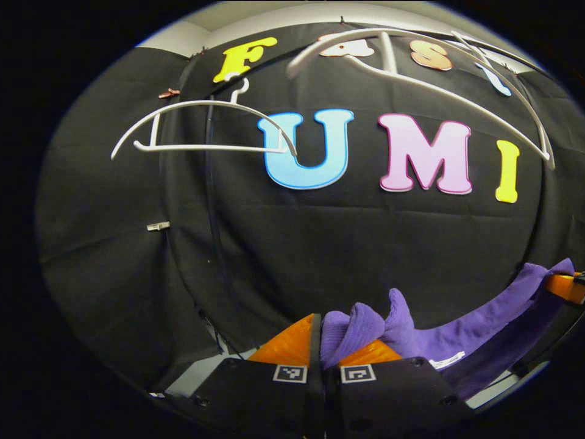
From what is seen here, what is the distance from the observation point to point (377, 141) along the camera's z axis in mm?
509

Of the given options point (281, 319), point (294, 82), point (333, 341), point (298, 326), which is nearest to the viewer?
point (333, 341)

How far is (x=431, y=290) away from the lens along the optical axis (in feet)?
1.744

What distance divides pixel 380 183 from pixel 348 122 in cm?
24.2

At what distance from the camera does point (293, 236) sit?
63.5 centimetres

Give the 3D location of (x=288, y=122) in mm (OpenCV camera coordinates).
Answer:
(-25, -363, 571)

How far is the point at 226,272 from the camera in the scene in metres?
0.410

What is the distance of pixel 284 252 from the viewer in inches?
25.99

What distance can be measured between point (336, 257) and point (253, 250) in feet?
0.987

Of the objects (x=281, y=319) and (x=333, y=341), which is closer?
(x=333, y=341)

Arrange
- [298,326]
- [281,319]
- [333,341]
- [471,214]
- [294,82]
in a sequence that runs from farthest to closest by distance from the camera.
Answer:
[281,319] → [294,82] → [471,214] → [298,326] → [333,341]

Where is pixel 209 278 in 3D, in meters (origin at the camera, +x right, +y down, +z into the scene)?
(-0.408, 0.312, 0.838)

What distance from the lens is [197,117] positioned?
0.652 metres

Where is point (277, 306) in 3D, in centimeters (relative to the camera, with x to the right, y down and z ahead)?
(-7.8, 42.8, 77.6)

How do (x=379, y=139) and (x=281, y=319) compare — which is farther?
(x=281, y=319)

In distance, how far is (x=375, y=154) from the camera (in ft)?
1.694

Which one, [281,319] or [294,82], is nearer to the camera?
[294,82]

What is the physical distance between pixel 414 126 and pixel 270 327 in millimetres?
1142

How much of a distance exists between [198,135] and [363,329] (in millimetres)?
868

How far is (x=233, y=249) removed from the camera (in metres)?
0.765

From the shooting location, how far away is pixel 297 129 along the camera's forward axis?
57.2 centimetres

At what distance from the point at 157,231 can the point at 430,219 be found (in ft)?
3.461

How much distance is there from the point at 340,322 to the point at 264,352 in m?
0.058
